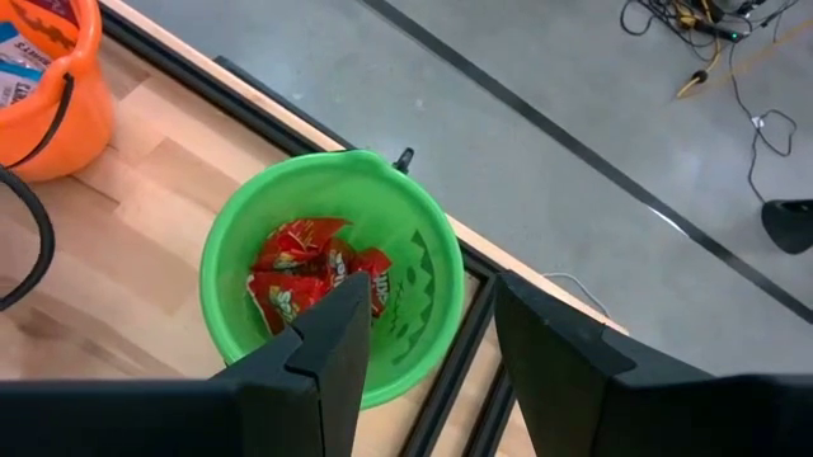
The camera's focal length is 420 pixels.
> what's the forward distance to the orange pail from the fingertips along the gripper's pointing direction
Still 17.2 centimeters.
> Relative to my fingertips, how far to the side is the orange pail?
23.2 centimeters to the left or so.
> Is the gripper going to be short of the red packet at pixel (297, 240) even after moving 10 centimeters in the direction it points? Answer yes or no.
Yes.
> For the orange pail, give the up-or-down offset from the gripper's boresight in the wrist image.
Go 2.5 centimeters up.
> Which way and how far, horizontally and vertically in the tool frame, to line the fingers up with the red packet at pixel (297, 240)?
It's 9.1 centimeters to the left and 6.5 centimeters down in the gripper's frame.
